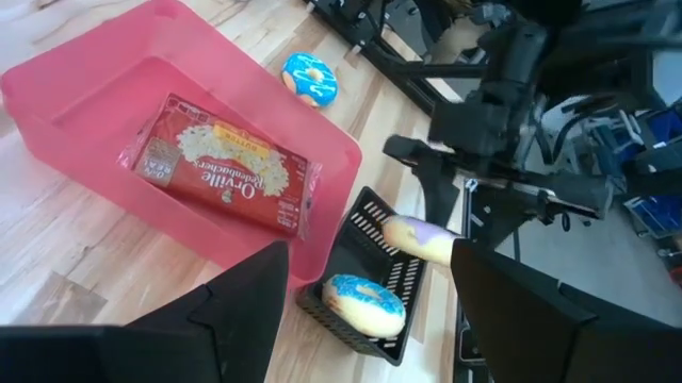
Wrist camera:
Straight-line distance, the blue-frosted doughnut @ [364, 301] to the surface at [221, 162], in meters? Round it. It comes to 0.19 meters.
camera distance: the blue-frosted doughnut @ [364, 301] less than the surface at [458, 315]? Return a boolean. True
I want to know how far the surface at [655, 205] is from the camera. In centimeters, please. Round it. Around 360 centimeters.
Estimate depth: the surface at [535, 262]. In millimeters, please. Estimated at 2438 millimeters.
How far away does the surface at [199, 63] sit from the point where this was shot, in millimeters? Its depth is about 368 millimeters.
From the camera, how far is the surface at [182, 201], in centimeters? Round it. It's 31 centimeters away.
